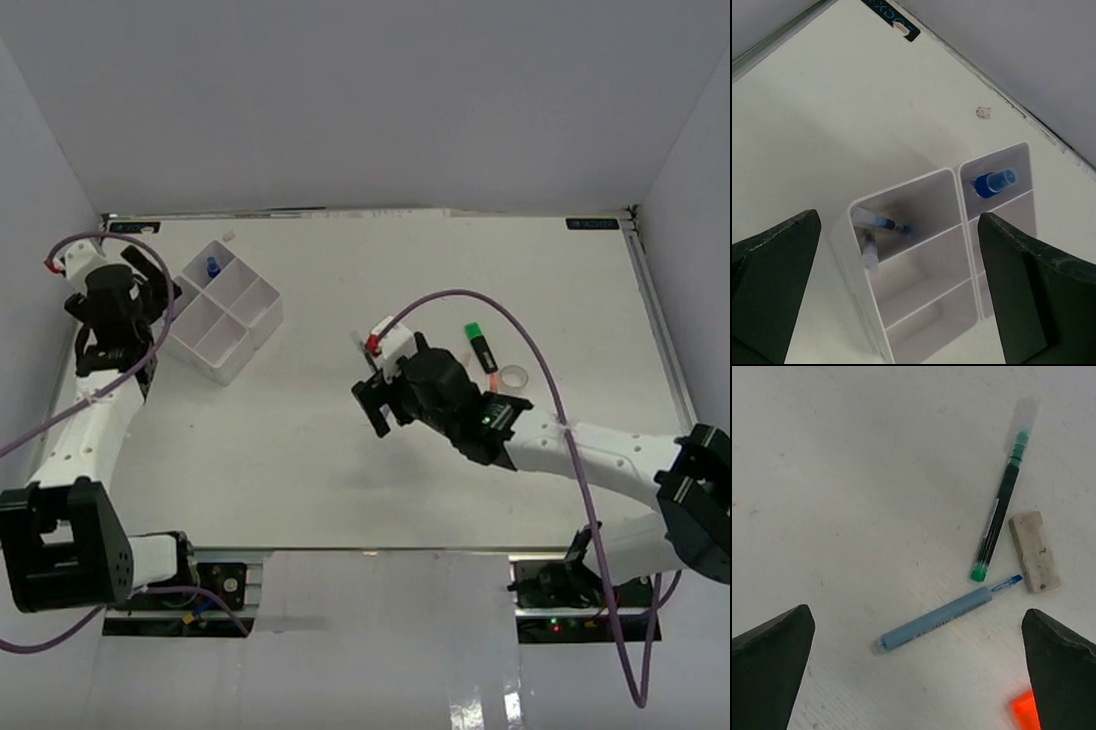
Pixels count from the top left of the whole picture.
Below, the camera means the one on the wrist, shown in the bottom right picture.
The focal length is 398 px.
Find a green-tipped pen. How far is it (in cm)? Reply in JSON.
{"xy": [999, 513], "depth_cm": 27.2}
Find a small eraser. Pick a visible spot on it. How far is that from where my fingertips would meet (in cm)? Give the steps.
Where the fingertips would meet: pixel (916, 618), depth: about 14.9 cm
Small eraser: pixel (1034, 551), depth: about 26.5 cm
Ahead = object depth - fingertip depth = 26.5 - 14.9 = 11.6 cm
Right of the fingertips: about 7.4 cm
Down from the fingertips: about -3.2 cm
Distance = sqrt(ahead^2 + right^2 + down^2) = sqrt(11.6^2 + 7.4^2 + (-3.2)^2) = 14.1 cm
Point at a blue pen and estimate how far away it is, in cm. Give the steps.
Position in the image: (938, 621)
Edge pixels: (876, 648), (1021, 575)
Size in the image = sqrt((1021 - 876)^2 + (648 - 575)^2) = 162 px
Physical size: about 10.7 cm
Depth = focal length * physical size / size in the image = 398 * 10.7 / 162 = 26.3 cm
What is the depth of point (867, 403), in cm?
28.3
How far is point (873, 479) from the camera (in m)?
0.27
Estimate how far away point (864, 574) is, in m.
0.26
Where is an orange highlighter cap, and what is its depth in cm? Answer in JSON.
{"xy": [1025, 720], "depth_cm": 24.5}
